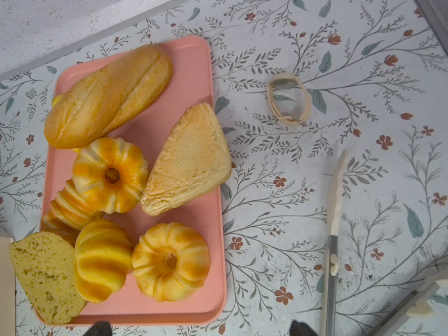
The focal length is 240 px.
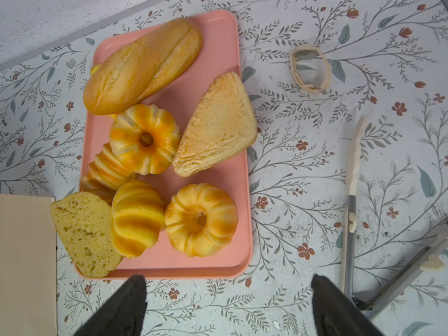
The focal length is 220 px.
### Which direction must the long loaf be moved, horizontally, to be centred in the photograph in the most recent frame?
right

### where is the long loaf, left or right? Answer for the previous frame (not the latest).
left

